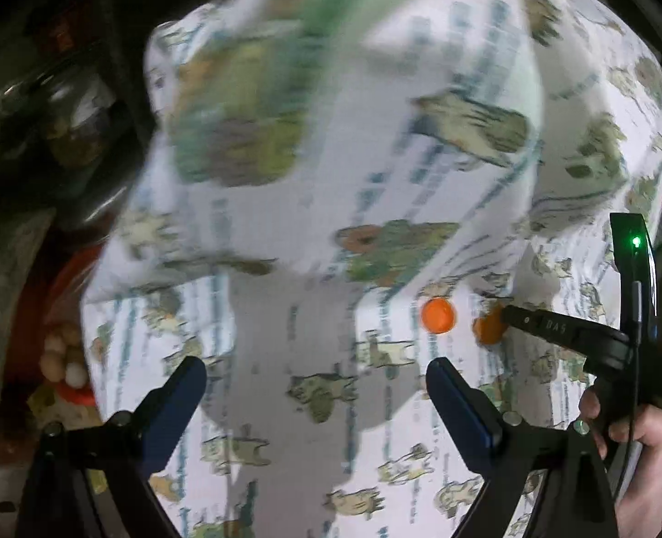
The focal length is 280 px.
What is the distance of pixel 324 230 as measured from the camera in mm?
137

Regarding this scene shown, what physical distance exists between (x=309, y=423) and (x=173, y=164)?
0.19 meters

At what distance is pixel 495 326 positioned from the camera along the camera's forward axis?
0.781 ft

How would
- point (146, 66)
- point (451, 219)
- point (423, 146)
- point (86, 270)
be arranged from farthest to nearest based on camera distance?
1. point (86, 270)
2. point (146, 66)
3. point (451, 219)
4. point (423, 146)

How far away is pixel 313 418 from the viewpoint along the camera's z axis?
18.7 centimetres

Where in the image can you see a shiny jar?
(67,122)

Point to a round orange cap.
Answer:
(439, 316)

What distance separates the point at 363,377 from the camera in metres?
0.21

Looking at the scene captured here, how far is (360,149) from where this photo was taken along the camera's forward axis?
93 millimetres

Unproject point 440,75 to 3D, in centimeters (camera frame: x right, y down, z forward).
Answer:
(3.4, -5.9, 6.7)

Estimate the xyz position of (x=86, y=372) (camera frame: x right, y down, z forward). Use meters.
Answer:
(-0.343, 0.143, 0.262)

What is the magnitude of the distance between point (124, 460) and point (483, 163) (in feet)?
0.52

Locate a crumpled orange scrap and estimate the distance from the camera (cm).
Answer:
[487,326], 23.7 cm

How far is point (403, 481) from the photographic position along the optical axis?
0.545ft

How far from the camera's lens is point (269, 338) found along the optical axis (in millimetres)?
212

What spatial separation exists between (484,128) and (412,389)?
192 mm

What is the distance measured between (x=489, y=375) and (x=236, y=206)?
248 millimetres

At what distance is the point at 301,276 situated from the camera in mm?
182

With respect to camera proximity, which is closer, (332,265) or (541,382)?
(332,265)

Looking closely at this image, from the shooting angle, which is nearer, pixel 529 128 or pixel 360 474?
pixel 529 128
